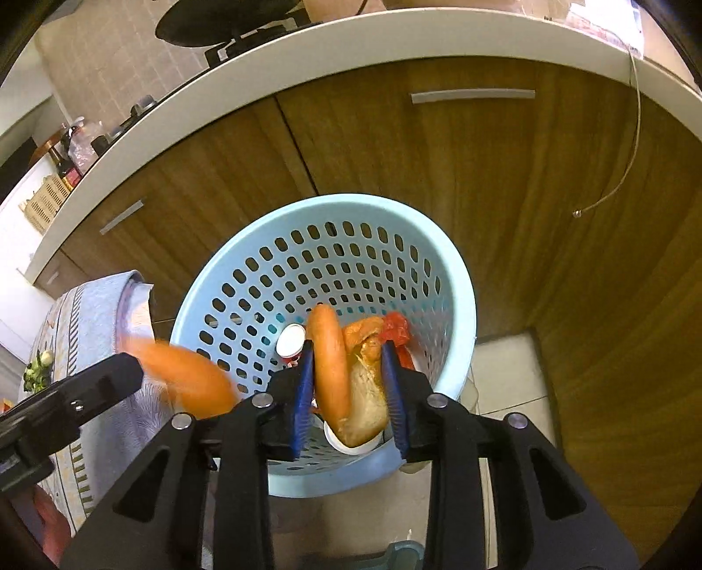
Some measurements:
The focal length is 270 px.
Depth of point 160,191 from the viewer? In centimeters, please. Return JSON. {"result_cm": 28.1}
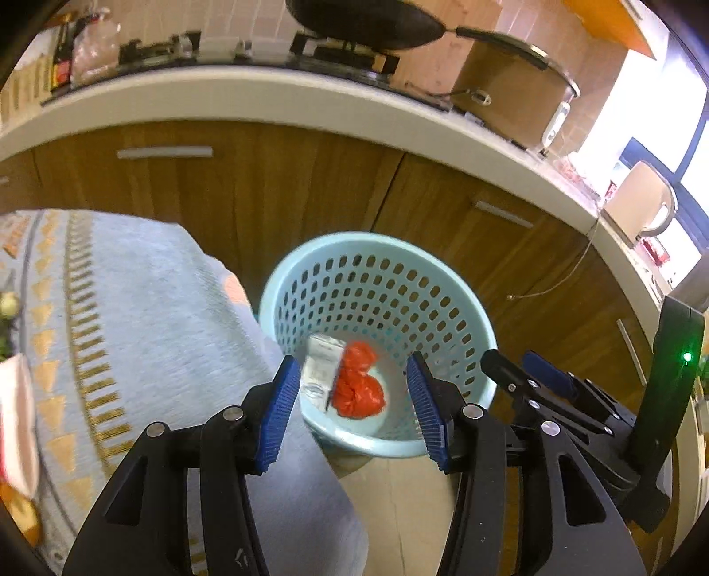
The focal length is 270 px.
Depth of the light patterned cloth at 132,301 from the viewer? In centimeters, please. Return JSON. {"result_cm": 14.4}
